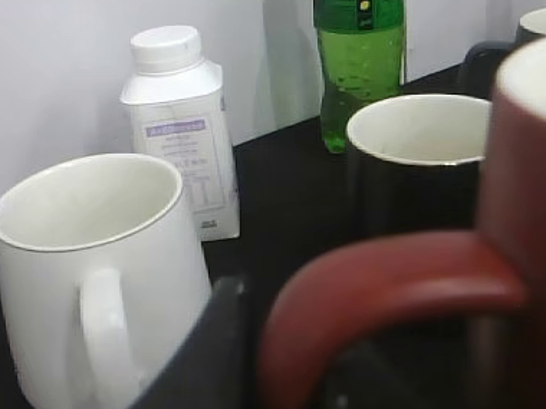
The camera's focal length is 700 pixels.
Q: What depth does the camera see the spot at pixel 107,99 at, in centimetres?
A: 46.7 centimetres
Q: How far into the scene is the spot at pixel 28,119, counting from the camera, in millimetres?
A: 442 millimetres
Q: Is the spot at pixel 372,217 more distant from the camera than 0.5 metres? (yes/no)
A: no
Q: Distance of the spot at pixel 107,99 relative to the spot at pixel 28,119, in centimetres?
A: 5.3 centimetres
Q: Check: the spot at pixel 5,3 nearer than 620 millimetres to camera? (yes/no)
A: yes
